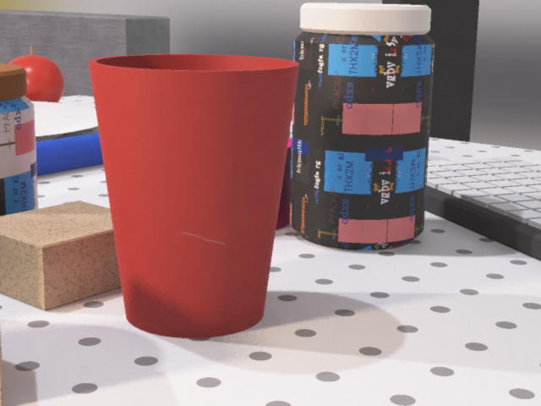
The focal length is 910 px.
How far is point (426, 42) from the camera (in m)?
0.488
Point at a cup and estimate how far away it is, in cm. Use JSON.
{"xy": [193, 183], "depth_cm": 35.0}
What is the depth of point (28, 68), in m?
0.984
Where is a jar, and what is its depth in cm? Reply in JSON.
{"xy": [361, 124], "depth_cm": 48.1}
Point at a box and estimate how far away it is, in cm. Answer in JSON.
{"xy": [57, 255], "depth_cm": 40.0}
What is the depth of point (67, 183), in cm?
65.9
